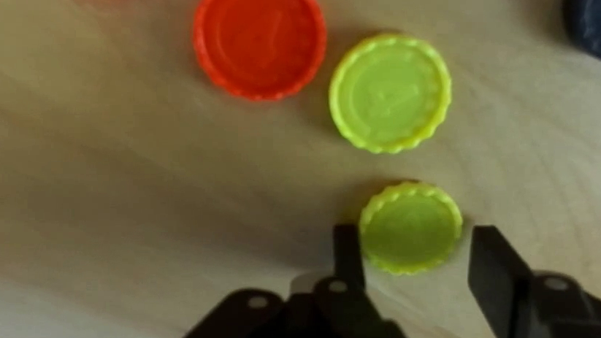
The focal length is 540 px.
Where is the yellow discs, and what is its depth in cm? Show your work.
Location: (412, 230)
Endpoints: (359, 231), (462, 225)
Size in the image = √((462 − 359)² + (231 − 225)²) = 103 px
Physical size ≈ 3.2 cm
Distance from the camera = focal length × physical size ÷ size in the image = 540 × 3.2 ÷ 103 = 16.8 cm
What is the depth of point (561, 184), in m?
0.165
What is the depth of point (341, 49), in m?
0.138
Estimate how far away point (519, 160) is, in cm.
16.0
